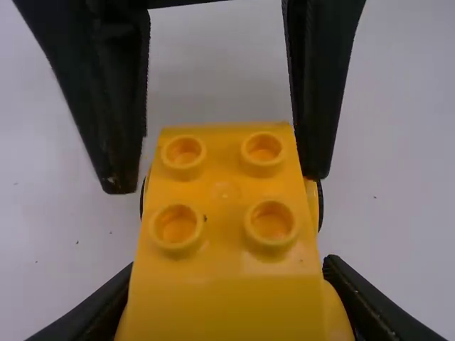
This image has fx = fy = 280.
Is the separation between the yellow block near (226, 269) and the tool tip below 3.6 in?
yes
